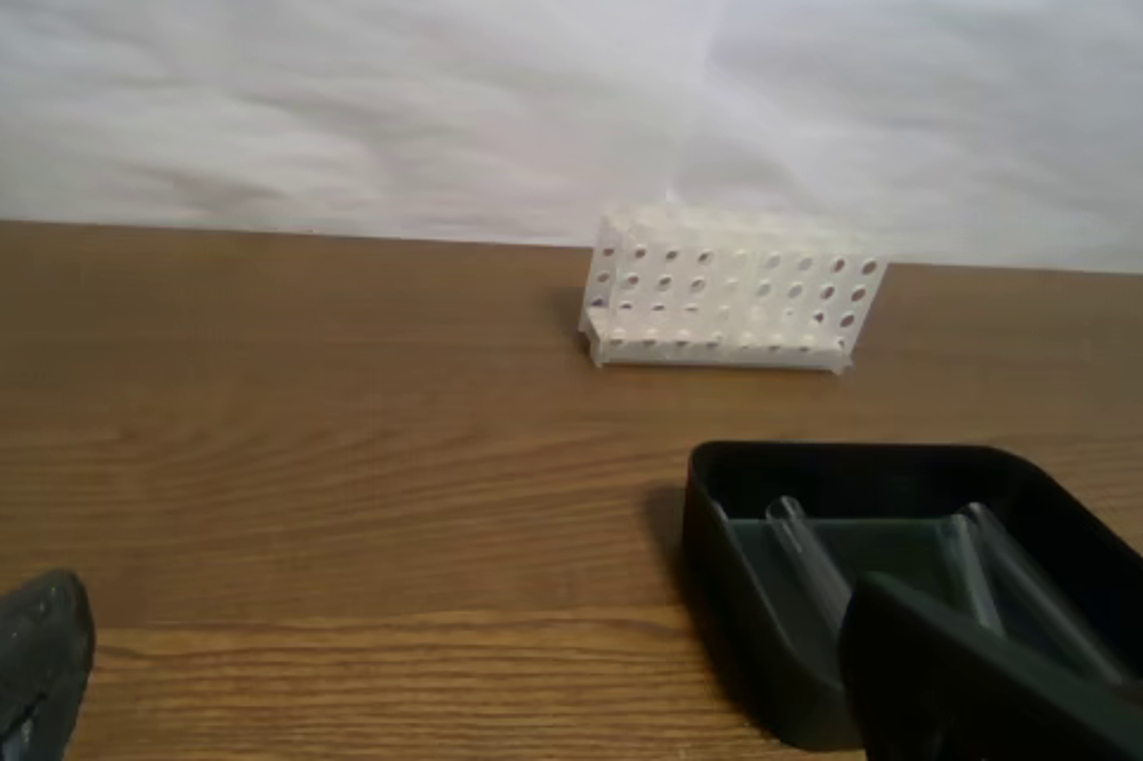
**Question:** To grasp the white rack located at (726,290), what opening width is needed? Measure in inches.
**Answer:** The white rack located at (726,290): about 3.8 in.

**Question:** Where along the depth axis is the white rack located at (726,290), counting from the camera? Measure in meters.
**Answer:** I'd say 0.486 m.

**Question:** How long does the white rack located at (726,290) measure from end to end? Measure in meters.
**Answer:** Somewhere around 0.187 m.

